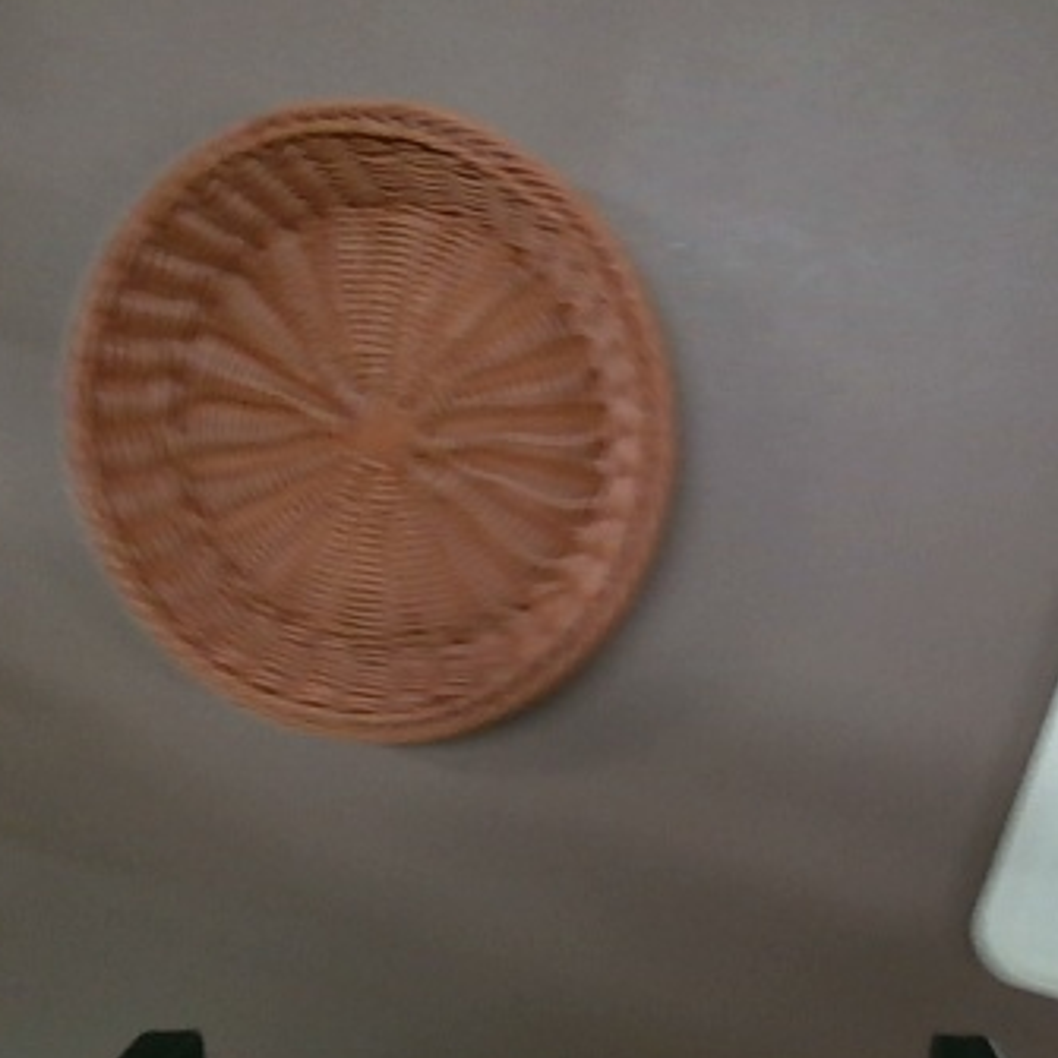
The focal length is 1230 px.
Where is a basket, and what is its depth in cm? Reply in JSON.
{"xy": [377, 399], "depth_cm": 60.4}
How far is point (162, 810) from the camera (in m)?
0.672
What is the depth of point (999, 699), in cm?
61.4
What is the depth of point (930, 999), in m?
0.646
